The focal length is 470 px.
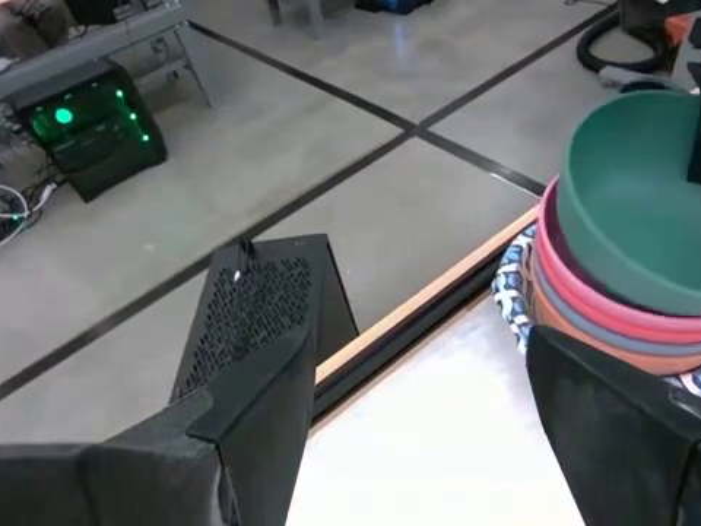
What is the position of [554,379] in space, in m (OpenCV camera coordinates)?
(0.039, 0.022, 0.089)

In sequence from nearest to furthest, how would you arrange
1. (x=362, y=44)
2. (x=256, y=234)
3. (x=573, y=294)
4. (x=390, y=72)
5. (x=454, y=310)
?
(x=573, y=294)
(x=454, y=310)
(x=256, y=234)
(x=390, y=72)
(x=362, y=44)

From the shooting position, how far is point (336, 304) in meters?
0.94

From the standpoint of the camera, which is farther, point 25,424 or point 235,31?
point 235,31

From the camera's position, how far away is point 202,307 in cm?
89.7

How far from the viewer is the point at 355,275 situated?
64.85 inches

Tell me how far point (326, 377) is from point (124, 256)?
1.82 metres

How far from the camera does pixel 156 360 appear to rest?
156.9cm

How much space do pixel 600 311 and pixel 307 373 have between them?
25.4cm

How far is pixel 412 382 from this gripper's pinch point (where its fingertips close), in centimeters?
32.5

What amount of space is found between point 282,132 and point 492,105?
105.7 cm

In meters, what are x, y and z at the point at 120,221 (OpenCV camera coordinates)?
(-1.037, -0.188, 2.185)

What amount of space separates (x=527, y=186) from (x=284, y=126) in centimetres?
132.3

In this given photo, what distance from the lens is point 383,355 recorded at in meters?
0.43

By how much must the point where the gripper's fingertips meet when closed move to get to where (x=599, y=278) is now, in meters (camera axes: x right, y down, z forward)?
(0.132, -0.011, 0.164)

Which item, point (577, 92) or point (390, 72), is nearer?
point (577, 92)

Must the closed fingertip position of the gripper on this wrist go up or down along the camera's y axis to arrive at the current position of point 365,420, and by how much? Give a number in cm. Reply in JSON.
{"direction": "down", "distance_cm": 11.5}

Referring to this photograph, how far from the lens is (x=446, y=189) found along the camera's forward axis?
6.155 feet

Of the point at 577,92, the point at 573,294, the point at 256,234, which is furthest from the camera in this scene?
the point at 577,92

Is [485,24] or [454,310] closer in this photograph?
[454,310]

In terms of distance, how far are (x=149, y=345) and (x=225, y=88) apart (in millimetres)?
1942

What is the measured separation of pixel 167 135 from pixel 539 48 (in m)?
2.12

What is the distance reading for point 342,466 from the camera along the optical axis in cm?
38.1

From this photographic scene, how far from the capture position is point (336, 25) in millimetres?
3413

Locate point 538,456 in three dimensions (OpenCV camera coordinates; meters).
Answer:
(0.143, 0.148, 0.351)

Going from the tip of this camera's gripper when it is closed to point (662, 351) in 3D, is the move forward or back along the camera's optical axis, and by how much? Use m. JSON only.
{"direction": "forward", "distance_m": 0.179}

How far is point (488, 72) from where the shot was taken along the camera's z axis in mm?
2488
